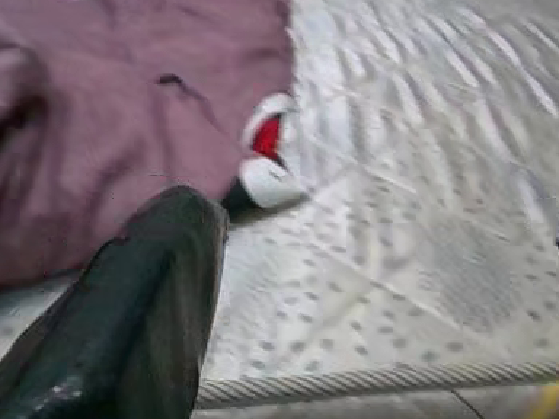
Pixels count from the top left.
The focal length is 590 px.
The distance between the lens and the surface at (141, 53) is 57.4 cm.
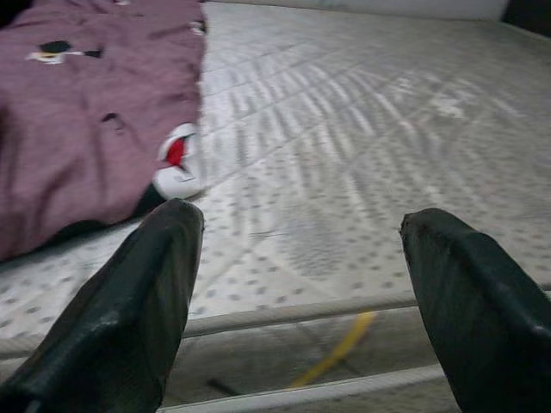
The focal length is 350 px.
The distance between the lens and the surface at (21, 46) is 67.8 cm.
